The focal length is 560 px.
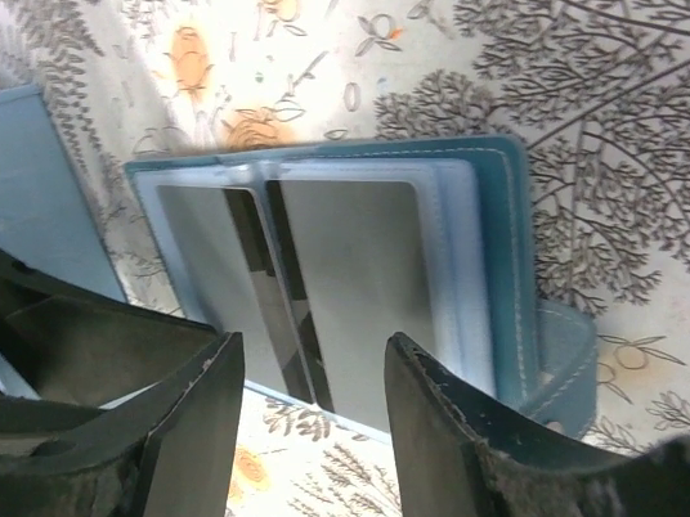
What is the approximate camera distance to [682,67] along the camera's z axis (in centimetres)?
10.3

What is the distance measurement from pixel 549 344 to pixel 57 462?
0.11 meters

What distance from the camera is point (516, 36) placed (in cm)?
11.8

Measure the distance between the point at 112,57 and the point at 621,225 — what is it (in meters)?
0.18

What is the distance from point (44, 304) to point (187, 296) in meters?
0.05

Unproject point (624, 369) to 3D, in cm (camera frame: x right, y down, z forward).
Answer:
(6.6, 2.6, 13.4)

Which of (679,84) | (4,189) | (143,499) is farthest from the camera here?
(4,189)

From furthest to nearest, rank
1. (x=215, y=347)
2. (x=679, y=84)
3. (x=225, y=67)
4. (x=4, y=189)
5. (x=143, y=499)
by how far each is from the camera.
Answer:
(x=4, y=189)
(x=225, y=67)
(x=215, y=347)
(x=679, y=84)
(x=143, y=499)

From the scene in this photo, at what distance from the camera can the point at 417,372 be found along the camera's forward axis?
110 millimetres

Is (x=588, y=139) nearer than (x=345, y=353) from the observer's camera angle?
Yes

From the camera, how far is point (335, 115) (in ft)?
0.51

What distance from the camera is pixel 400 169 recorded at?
0.14 m

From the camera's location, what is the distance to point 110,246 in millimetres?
271

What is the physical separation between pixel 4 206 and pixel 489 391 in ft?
0.71

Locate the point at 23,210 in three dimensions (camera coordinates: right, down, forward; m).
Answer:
(-0.145, -0.022, 0.243)

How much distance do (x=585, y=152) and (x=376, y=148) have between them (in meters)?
0.05

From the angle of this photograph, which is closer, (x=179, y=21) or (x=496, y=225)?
(x=496, y=225)

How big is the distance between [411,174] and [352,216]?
0.081 feet

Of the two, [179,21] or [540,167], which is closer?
[540,167]

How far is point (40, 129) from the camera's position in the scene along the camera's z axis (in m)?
0.25

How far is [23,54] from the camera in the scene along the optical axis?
0.24 m

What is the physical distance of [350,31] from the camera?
0.14 meters

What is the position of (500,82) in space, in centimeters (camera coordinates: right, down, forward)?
(3.4, -3.8, 12.4)
